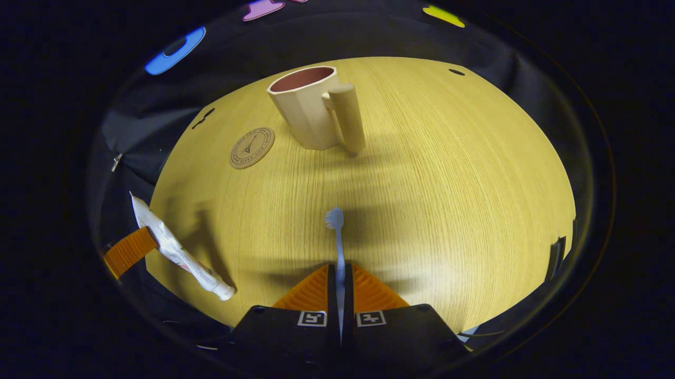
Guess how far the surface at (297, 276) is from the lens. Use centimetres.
Around 13 centimetres.
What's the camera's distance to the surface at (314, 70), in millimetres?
Around 144 millimetres.
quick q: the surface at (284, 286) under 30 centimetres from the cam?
Yes.
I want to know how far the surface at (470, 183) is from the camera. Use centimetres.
Around 14 centimetres.
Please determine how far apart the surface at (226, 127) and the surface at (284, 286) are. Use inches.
Around 14 inches.
